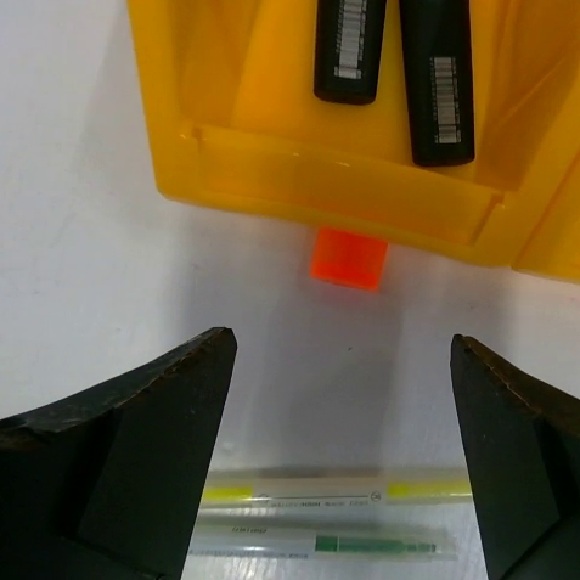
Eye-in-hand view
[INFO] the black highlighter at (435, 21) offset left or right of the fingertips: 34 mm right.
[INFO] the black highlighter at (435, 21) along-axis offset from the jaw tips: 111 mm.
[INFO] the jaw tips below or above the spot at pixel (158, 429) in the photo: Above.
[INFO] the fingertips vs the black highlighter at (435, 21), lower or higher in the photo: Lower.
